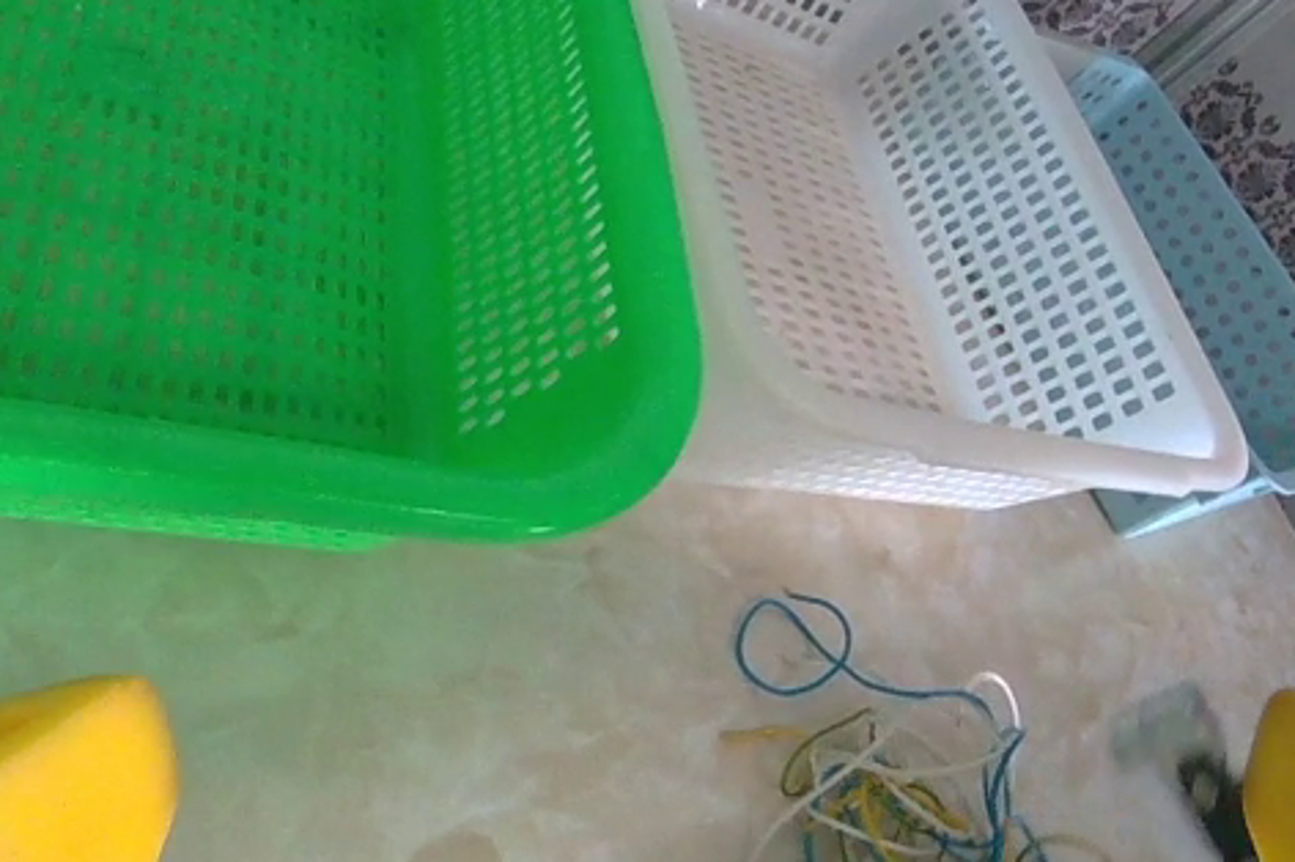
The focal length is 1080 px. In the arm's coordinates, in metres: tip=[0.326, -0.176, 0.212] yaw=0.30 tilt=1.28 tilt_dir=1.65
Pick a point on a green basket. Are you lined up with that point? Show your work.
Green basket: at (259, 204)
Where the gripper would land if lowered vertically: below the image
Gap right in the image ~ -0.040 m
Gap up in the image ~ 0.225 m
Image right, in the arm's axes = (cos(yaw), sin(yaw)) = (cos(0.30), sin(0.30)) = (0.955, 0.296)
Image up, in the arm's axes = (-sin(yaw), cos(yaw)) = (-0.296, 0.955)
Move = gap right * image right + gap up * image up = -0.040 * (0.955, 0.296) + 0.225 * (-0.296, 0.955) = (-0.105, 0.203) m
Goal = tip + move = (0.326, -0.176) + (-0.105, 0.203) = (0.221, 0.027) m
Distance to move = sqrt((-0.105)**2 + 0.203**2) = 0.229 m
Lined up (within 0.02 m)? 0.229 >= 0.02, so no
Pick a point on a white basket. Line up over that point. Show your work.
White basket: at (942, 319)
Where the gripper would land if lowered vertically: below the image
Gap right in the image ~ 0.259 m
Gap up in the image ~ 0.327 m
Image right, in the arm's axes = (cos(yaw), sin(yaw)) = (cos(0.30), sin(0.30)) = (0.955, 0.296)
Image up, in the arm's axes = (-sin(yaw), cos(yaw)) = (-0.296, 0.955)
Move = gap right * image right + gap up * image up = 0.259 * (0.955, 0.296) + 0.327 * (-0.296, 0.955) = (0.151, 0.389) m
Goal = tip + move = (0.326, -0.176) + (0.151, 0.389) = (0.477, 0.213) m
Distance to move = sqrt(0.151**2 + 0.389**2) = 0.417 m
Lined up before the move (within 0.02 m)? 0.417 >= 0.02, so no
